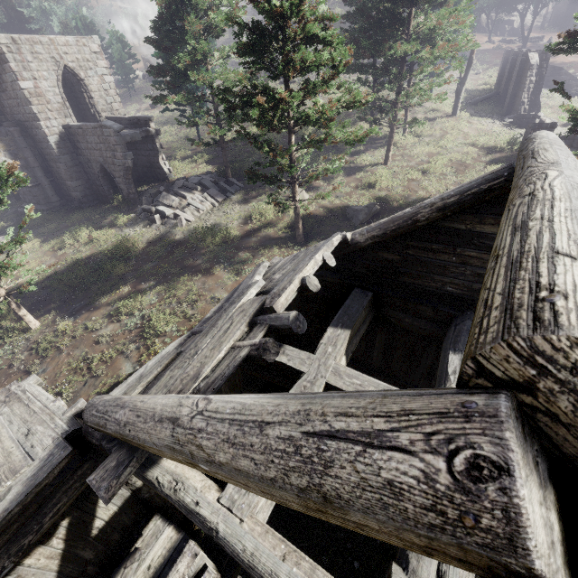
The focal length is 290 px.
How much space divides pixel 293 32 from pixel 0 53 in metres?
19.4

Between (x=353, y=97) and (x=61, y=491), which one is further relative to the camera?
(x=353, y=97)

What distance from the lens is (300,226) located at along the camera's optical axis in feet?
43.1

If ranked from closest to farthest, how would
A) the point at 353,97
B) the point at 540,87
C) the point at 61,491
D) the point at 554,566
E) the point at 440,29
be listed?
the point at 554,566, the point at 61,491, the point at 353,97, the point at 440,29, the point at 540,87

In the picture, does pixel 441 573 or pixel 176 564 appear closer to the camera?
pixel 441 573

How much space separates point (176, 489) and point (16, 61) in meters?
25.2

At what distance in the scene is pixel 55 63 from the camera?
18.2 metres

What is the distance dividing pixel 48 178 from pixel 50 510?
25.6 meters

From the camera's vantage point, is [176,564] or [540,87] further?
[540,87]

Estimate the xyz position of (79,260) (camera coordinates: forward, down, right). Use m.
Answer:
(15.61, -1.54, -11.29)

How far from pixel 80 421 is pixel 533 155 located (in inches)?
254

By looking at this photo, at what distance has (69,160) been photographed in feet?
65.9

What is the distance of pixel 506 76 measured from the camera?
2828cm

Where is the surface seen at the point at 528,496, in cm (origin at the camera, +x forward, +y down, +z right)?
(62, 45, 52)

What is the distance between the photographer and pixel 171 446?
1.92 m

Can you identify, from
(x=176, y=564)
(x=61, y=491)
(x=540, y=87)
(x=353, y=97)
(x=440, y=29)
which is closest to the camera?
(x=176, y=564)

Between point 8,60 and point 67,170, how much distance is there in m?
6.05

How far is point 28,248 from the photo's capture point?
1805 cm

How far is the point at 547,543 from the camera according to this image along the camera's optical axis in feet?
2.03

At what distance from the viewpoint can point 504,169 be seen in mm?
4102

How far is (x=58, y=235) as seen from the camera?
61.9ft

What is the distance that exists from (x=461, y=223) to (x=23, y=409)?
7.77 m

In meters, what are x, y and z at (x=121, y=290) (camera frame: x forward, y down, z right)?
(12.77, 0.06, -7.40)
